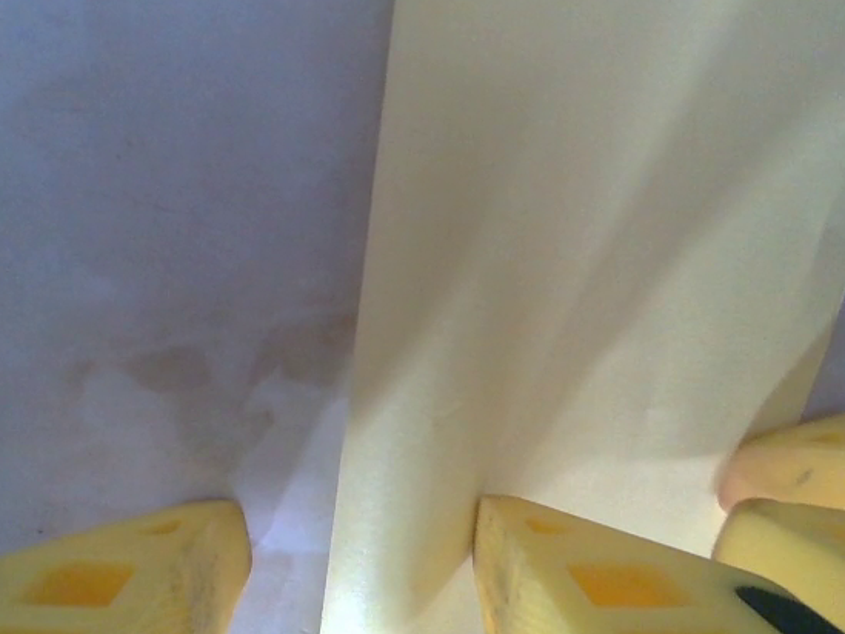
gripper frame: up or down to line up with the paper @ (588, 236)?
up

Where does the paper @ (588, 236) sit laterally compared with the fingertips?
0.035 metres to the right

